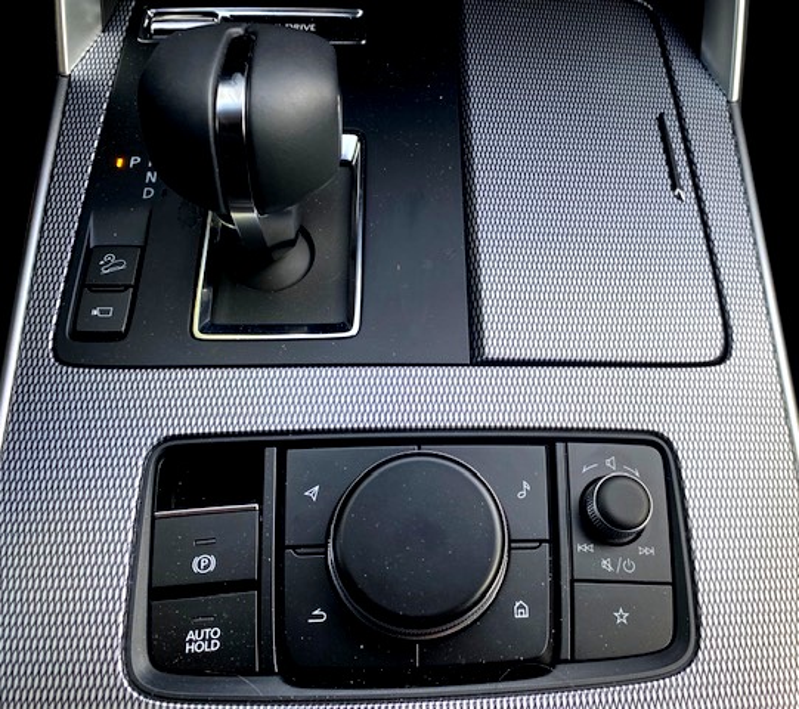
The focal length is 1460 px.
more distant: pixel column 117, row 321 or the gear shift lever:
pixel column 117, row 321
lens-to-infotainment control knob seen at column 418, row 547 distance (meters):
0.42
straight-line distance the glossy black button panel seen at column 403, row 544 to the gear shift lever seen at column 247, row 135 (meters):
0.13
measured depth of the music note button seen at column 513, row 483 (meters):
0.45
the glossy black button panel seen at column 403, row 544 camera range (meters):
0.42
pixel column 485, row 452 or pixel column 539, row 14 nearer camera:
pixel column 485, row 452
